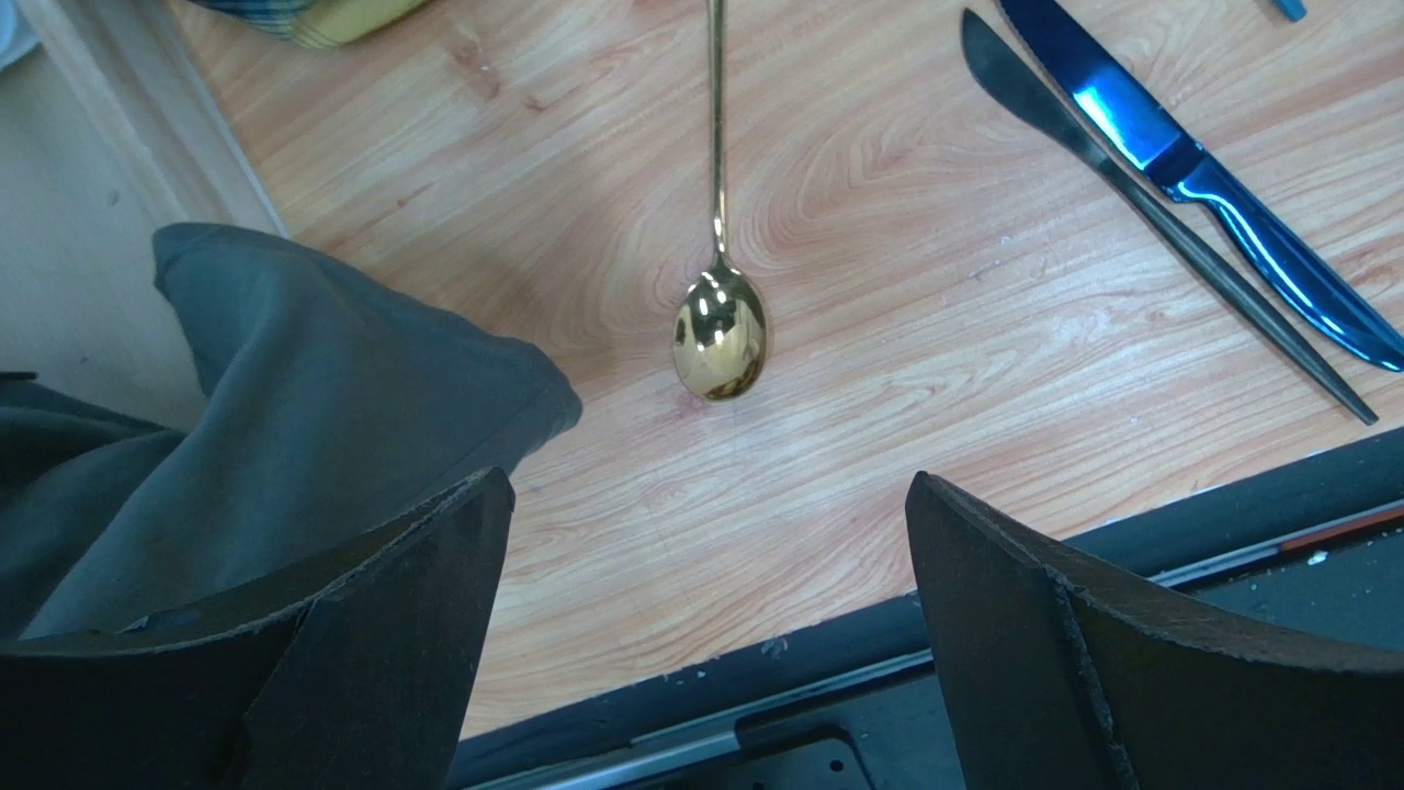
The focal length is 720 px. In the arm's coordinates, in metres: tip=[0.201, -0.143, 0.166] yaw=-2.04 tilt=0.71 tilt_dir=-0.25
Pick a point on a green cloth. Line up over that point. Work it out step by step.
Green cloth: at (373, 398)
Spot straight below the gripper: (781, 380)
Error right in the picture ≈ -0.108 m
Error up in the picture ≈ 0.007 m, after correcting for the viewing angle (in raw pixels, the point is below the landing spot)
Picture right, in the arm's axes = (cos(yaw), sin(yaw)) = (cos(-2.04), sin(-2.04)) = (-0.452, -0.892)
Picture up, in the arm's axes = (-sin(yaw), cos(yaw)) = (0.892, -0.452)
Move = error right × picture right + error up × picture up = -0.108 × (-0.452, -0.892) + 0.007 × (0.892, -0.452) = (0.055, 0.093) m
Target = tip + move = (0.201, -0.143) + (0.055, 0.093) = (0.256, -0.050) m
Distance to move = √(0.055² + 0.093²) = 0.108 m
Lined up already (within 0.02 m)? 0.108 ≥ 0.02, so no
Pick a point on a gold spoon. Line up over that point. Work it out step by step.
Gold spoon: at (719, 336)
Spot straight below the gripper: (781, 380)
Error right in the picture ≈ -0.022 m
Error up in the picture ≈ 0.020 m
Picture right, in the arm's axes = (cos(yaw), sin(yaw)) = (cos(-2.04), sin(-2.04)) = (-0.452, -0.892)
Picture up, in the arm's axes = (-sin(yaw), cos(yaw)) = (0.892, -0.452)
Move = error right × picture right + error up × picture up = -0.022 × (-0.452, -0.892) + 0.020 × (0.892, -0.452) = (0.028, 0.011) m
Target = tip + move = (0.201, -0.143) + (0.028, 0.011) = (0.229, -0.132) m
Distance to move = √(0.028² + 0.011²) = 0.030 m
Lined up already (within 0.02 m)? 0.030 ≥ 0.02, so no
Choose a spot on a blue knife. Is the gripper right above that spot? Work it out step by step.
Blue knife: at (1123, 111)
Spot straight below the gripper: (781, 380)
Error right in the picture ≈ 0.122 m
Error up in the picture ≈ 0.104 m
Picture right, in the arm's axes = (cos(yaw), sin(yaw)) = (cos(-2.04), sin(-2.04)) = (-0.452, -0.892)
Picture up, in the arm's axes = (-sin(yaw), cos(yaw)) = (0.892, -0.452)
Move = error right × picture right + error up × picture up = 0.122 × (-0.452, -0.892) + 0.104 × (0.892, -0.452) = (0.038, -0.156) m
Target = tip + move = (0.201, -0.143) + (0.038, -0.156) = (0.239, -0.299) m
Distance to move = √(0.038² + (-0.156)²) = 0.161 m
Lined up (within 0.02 m)? 0.161 ≥ 0.02, so no
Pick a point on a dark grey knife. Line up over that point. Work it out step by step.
Dark grey knife: at (1006, 78)
Spot straight below the gripper: (781, 380)
Error right in the picture ≈ 0.081 m
Error up in the picture ≈ 0.117 m
Picture right, in the arm's axes = (cos(yaw), sin(yaw)) = (cos(-2.04), sin(-2.04)) = (-0.452, -0.892)
Picture up, in the arm's axes = (-sin(yaw), cos(yaw)) = (0.892, -0.452)
Move = error right × picture right + error up × picture up = 0.081 × (-0.452, -0.892) + 0.117 × (0.892, -0.452) = (0.068, -0.125) m
Target = tip + move = (0.201, -0.143) + (0.068, -0.125) = (0.269, -0.268) m
Distance to move = √(0.068² + (-0.125)²) = 0.142 m
Lined up already (within 0.02 m)? 0.142 ≥ 0.02, so no
